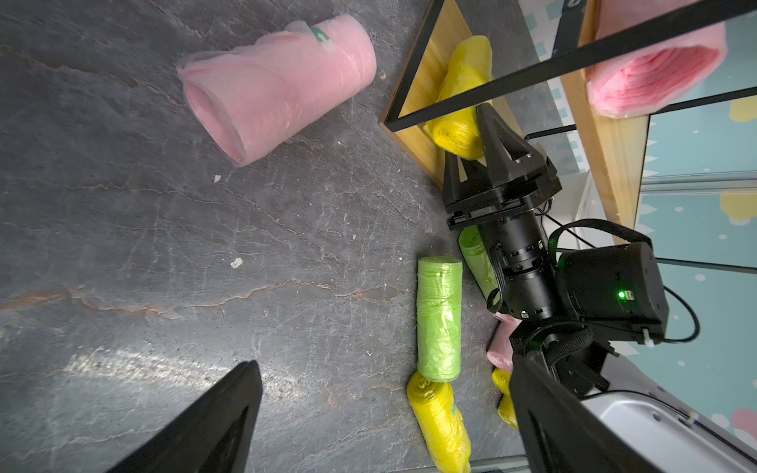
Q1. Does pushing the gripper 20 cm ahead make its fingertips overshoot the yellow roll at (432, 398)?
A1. Yes.

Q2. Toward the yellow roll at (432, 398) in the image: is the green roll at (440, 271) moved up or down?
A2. Down.

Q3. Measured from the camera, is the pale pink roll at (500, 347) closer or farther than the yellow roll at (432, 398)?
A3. Farther.

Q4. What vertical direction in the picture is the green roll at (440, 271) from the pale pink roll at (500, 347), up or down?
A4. Up.

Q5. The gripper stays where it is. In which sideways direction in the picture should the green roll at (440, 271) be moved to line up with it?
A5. Left.

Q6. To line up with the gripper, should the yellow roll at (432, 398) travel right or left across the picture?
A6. Left.

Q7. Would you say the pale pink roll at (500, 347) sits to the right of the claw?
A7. Yes.

